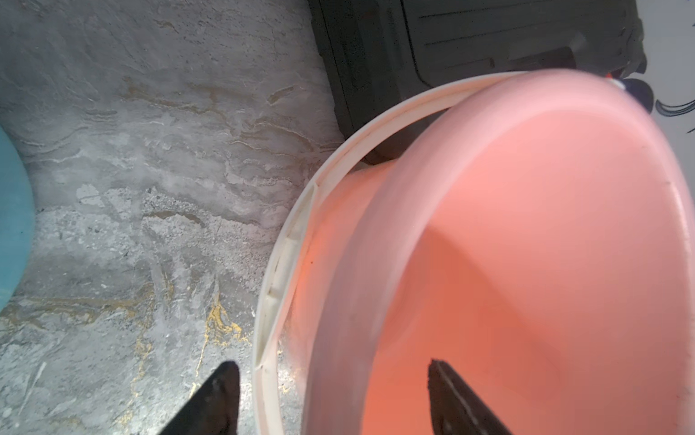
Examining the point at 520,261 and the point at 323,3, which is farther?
the point at 323,3

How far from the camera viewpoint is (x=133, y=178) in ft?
0.643

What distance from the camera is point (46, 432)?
18.4 centimetres

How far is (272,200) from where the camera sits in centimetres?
23.8

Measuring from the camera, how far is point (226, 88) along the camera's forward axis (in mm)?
218

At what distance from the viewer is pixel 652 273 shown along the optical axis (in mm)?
143

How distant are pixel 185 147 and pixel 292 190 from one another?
0.082 m

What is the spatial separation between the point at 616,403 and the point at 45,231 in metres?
0.321

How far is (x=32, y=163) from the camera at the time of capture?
17.2 centimetres

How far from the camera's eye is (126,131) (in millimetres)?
192

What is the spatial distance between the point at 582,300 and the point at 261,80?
0.242 meters

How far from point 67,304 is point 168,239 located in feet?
0.215

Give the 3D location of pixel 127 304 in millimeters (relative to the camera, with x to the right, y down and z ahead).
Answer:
(-146, 54, 199)

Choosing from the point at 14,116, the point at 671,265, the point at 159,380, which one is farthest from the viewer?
the point at 159,380

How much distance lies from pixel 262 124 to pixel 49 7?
13.5cm

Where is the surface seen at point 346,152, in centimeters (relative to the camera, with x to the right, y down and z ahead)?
(-0.1, -2.9, 14.2)

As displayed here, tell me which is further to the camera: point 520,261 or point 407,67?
point 407,67

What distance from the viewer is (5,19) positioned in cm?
16.2

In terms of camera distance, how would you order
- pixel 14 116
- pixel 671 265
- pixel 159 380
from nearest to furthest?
pixel 671 265
pixel 14 116
pixel 159 380

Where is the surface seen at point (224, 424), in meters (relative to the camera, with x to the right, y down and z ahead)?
(-0.030, 0.047, 0.075)

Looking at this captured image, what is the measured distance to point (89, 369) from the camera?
0.192 metres

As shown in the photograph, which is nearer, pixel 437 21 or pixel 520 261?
pixel 520 261

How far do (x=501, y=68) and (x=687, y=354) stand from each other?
19.6 centimetres
